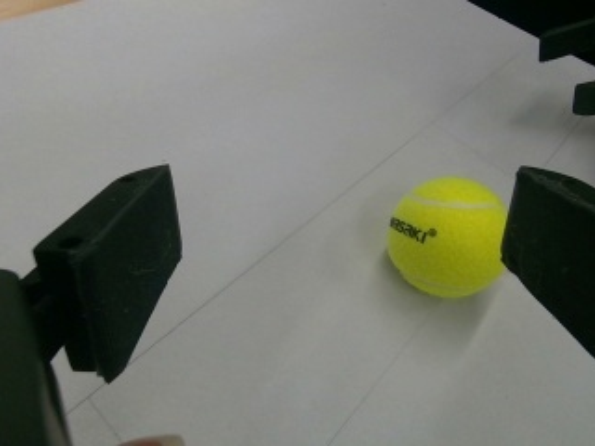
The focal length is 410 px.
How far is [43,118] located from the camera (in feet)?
0.913

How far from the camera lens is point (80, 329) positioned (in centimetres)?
7.0

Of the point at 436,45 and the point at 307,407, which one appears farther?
the point at 436,45

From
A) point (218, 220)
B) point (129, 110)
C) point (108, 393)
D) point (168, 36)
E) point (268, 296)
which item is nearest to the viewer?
point (108, 393)

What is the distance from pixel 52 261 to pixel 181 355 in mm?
146

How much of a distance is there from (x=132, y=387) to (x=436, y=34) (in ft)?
1.447

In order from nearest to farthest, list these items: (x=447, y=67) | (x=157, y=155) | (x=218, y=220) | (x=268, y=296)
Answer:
(x=268, y=296) → (x=218, y=220) → (x=157, y=155) → (x=447, y=67)

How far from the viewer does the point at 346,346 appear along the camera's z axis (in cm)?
21.4

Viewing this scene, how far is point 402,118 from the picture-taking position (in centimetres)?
33.9

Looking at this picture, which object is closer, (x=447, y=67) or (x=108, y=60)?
(x=108, y=60)

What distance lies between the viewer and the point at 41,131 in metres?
0.271

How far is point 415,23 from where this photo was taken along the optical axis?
0.444 metres

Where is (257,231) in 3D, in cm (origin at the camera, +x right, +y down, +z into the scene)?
(-2.4, 0.5, 24.9)

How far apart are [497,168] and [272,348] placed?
23.5cm

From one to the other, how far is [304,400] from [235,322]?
0.172 ft

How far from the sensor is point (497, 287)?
25.1 centimetres

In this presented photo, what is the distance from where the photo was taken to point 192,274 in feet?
0.740

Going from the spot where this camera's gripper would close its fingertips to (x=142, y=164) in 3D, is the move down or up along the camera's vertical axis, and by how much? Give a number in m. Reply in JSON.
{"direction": "up", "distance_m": 0.033}

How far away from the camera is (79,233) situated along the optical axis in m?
0.071

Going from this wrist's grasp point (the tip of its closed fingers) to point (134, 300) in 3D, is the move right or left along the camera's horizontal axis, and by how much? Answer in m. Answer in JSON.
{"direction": "left", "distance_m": 0.042}

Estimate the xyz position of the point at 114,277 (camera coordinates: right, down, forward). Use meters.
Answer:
(-0.033, 0.010, 0.074)

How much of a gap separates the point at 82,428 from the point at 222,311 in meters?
0.077

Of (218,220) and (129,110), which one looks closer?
(218,220)

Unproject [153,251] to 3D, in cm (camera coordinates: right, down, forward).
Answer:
(-3.1, 0.6, 8.9)

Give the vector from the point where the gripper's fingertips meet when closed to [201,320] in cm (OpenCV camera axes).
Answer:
(-5.9, 5.5, 10.3)

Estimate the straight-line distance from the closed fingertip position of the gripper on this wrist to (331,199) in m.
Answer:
0.167

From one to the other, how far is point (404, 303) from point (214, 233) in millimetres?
120
